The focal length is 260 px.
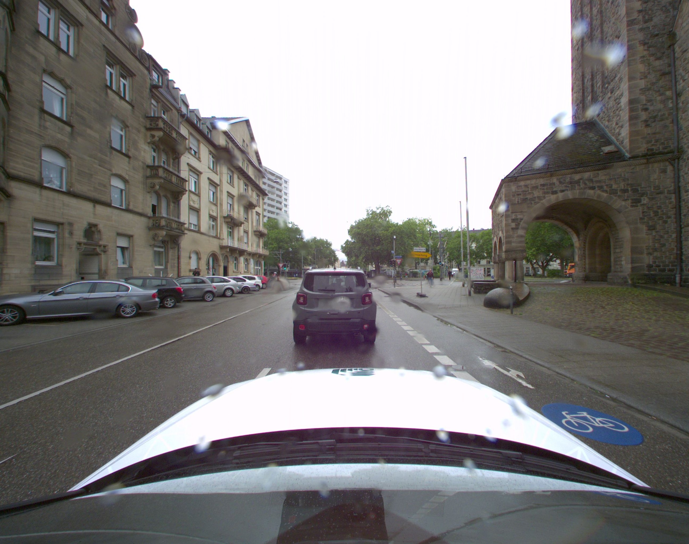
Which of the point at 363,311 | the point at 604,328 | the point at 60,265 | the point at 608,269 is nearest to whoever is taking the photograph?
the point at 363,311

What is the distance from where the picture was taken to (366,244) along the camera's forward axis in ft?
241

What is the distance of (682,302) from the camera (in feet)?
28.2

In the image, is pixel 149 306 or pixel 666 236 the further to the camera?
pixel 666 236

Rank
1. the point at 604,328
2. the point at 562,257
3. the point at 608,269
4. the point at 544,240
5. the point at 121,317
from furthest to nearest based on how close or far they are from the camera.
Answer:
the point at 562,257 → the point at 544,240 → the point at 608,269 → the point at 121,317 → the point at 604,328

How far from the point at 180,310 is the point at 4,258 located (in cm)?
707

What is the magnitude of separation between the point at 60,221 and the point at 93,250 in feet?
9.08

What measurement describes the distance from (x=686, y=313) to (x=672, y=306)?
4.58ft

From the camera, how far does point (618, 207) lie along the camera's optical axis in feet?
43.2

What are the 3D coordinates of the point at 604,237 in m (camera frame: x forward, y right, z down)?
(16.54, 16.37, -2.10)

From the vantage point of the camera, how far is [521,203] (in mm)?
14812

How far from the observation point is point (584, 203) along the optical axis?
15.2 meters

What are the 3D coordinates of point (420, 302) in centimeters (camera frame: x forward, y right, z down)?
(1262, 346, 155)

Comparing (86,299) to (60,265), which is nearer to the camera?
(86,299)

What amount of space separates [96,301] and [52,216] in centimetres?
746

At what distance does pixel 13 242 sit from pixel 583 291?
25473 millimetres

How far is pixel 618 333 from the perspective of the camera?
19.3 feet

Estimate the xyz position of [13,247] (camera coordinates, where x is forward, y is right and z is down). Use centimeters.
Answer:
(1115, -1450, -99)

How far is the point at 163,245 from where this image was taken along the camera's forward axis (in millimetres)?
20627

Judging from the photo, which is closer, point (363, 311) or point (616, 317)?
point (363, 311)

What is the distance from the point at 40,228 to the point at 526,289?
23.4 metres

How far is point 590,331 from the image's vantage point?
247 inches

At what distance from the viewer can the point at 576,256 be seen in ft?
63.0
